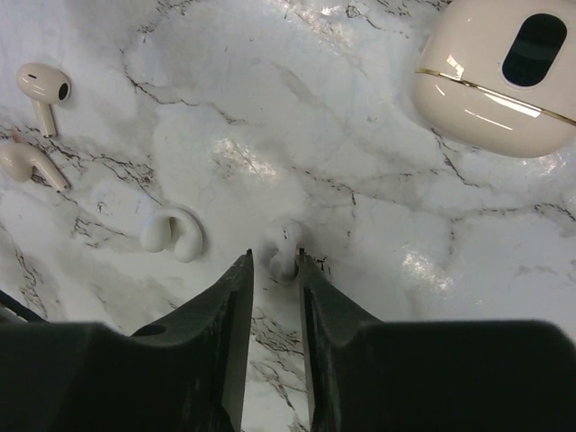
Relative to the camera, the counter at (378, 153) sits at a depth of 13.7 centimetres.
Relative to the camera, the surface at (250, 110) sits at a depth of 14.2 centimetres.
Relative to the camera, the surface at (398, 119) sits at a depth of 13.2 centimetres.
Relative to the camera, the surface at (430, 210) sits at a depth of 14.0 centimetres.
